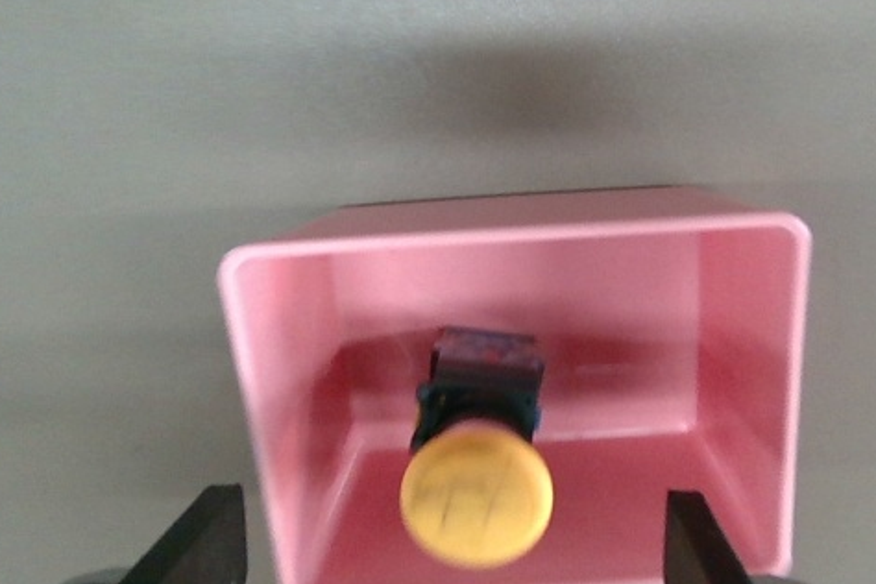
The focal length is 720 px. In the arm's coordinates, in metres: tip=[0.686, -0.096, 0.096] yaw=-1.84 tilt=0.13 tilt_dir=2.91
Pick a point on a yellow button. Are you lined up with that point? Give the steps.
Yellow button: at (477, 486)
Spot straight below the gripper: (464, 475)
Offset right in the picture ≈ 0.003 m
Offset up in the picture ≈ -0.003 m
Picture right, in the arm's axes = (cos(yaw), sin(yaw)) = (cos(-1.84), sin(-1.84)) = (-0.266, -0.964)
Picture up, in the arm's axes = (-sin(yaw), cos(yaw)) = (0.964, -0.266)
Move = offset right × picture right + offset up × picture up = 0.003 × (-0.266, -0.964) + (-0.003) × (0.964, -0.266) = (-0.004, -0.002) m
New position = tip + move = (0.686, -0.096) + (-0.004, -0.002) = (0.682, -0.098) m
Length of the move = √((-0.004)² + (-0.002)²) = 0.004 m
Lined up (within 0.02 m)? 0.004 < 0.02, so yes
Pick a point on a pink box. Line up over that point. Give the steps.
Pink box: at (658, 296)
Spot straight below the gripper: (464, 475)
Offset right in the picture ≈ 0.066 m
Offset up in the picture ≈ 0.018 m
Picture right, in the arm's axes = (cos(yaw), sin(yaw)) = (cos(-1.84), sin(-1.84)) = (-0.266, -0.964)
Picture up, in the arm's axes = (-sin(yaw), cos(yaw)) = (0.964, -0.266)
Move = offset right × picture right + offset up × picture up = 0.066 × (-0.266, -0.964) + 0.018 × (0.964, -0.266) = (0.000, -0.068) m
New position = tip + move = (0.686, -0.096) + (0.000, -0.068) = (0.686, -0.164) m
Length of the move = √(0.000² + (-0.068)²) = 0.068 m
Already lined up (within 0.02 m)? 0.068 ≥ 0.02, so no
